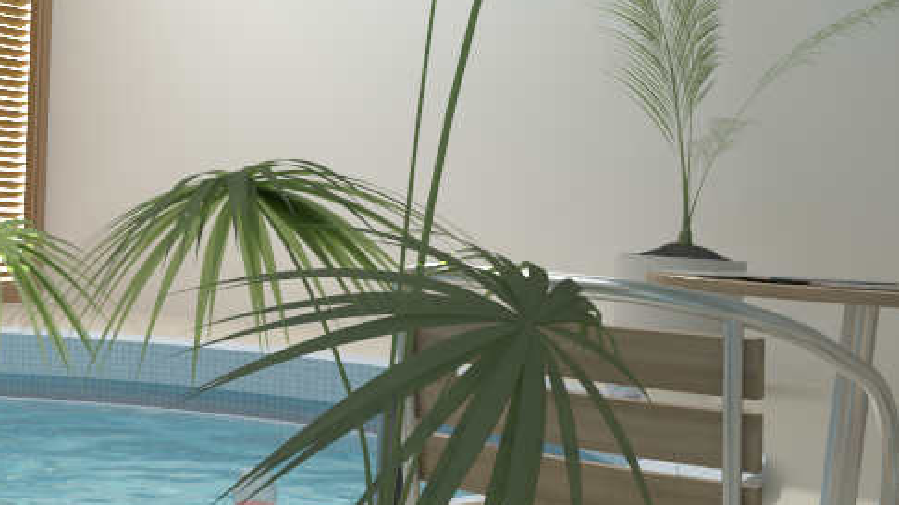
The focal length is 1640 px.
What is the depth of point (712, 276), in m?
2.724
